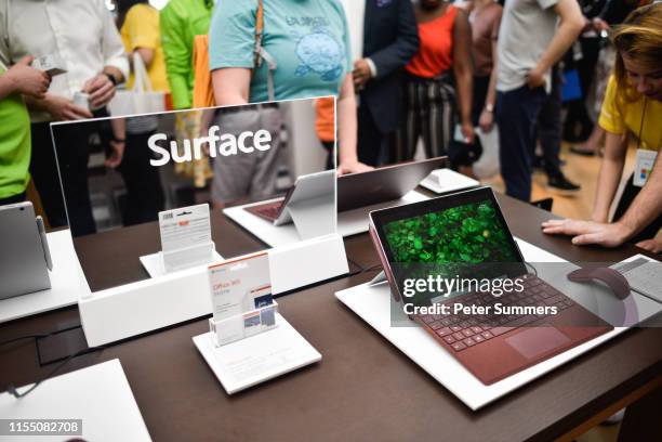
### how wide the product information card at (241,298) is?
0.4 feet

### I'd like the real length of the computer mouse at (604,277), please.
I make the computer mouse at (604,277) about 0.4 feet.

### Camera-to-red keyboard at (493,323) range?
The depth is 4.6 feet.

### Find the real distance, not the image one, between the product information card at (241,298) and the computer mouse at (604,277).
They're about 2.5 feet apart.

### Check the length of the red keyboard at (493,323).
I'd say 0.9 feet.

